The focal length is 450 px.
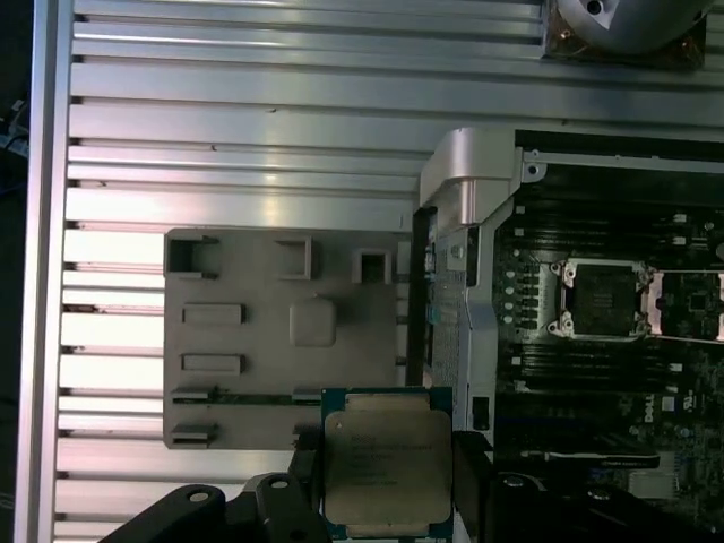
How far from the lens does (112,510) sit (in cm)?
42.4

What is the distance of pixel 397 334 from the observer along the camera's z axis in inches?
16.85

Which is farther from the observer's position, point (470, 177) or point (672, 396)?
point (672, 396)

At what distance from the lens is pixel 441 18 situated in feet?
1.42

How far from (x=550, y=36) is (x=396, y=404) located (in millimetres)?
426

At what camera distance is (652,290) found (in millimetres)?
409

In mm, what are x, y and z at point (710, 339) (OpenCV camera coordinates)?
(331, 58, 418)

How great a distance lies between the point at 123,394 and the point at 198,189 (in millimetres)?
208

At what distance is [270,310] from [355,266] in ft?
0.31

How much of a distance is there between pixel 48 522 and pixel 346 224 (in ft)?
1.31

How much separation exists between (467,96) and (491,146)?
0.656ft

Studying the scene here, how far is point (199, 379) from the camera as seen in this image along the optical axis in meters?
0.41

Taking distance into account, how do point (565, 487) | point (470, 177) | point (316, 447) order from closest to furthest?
point (565, 487), point (316, 447), point (470, 177)

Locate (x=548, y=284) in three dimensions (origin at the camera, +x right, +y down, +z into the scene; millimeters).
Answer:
(175, 6, 415)

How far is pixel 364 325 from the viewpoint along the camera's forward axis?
423mm

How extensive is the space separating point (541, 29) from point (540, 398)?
0.36 metres

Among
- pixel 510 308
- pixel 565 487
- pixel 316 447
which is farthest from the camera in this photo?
pixel 510 308

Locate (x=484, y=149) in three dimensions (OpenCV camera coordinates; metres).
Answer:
(0.073, -0.075, 0.262)

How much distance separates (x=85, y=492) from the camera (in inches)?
16.66

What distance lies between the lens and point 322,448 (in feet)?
0.49

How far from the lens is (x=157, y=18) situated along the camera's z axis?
0.43 meters

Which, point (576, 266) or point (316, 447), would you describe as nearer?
point (316, 447)

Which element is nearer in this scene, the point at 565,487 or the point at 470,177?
the point at 565,487
